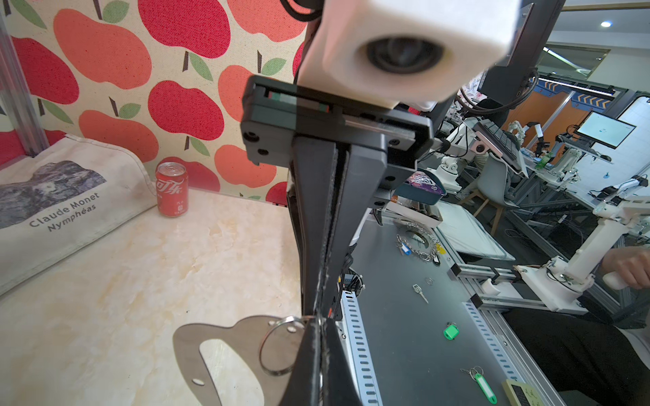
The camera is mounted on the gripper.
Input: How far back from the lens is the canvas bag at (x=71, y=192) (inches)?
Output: 17.1 in
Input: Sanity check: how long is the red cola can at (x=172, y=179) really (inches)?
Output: 4.9 in
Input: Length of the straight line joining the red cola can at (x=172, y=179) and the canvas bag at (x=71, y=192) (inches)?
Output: 6.6 in
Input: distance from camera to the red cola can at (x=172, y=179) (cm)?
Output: 50.8 cm
